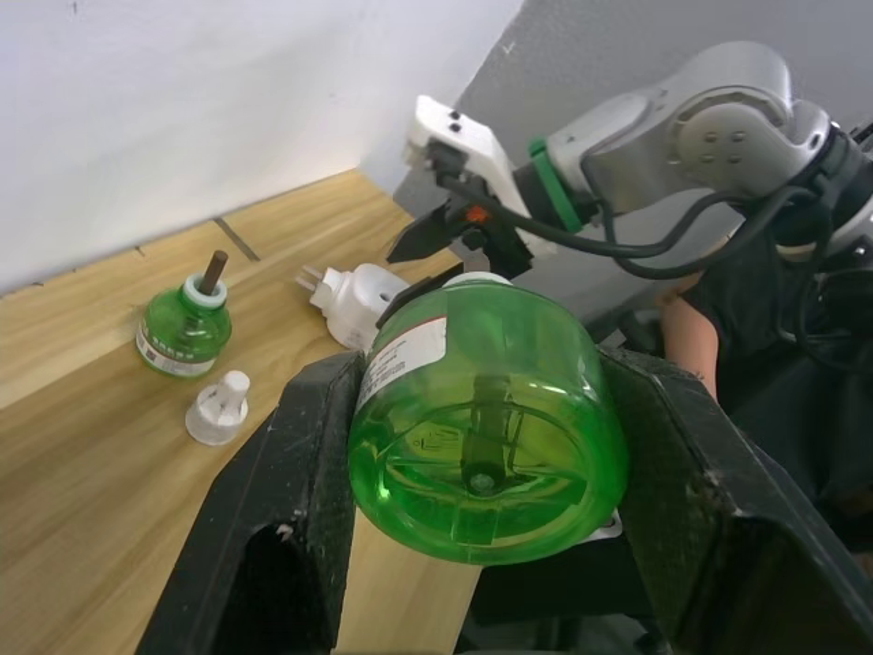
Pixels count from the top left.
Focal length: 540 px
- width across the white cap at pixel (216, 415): 0.026 metres.
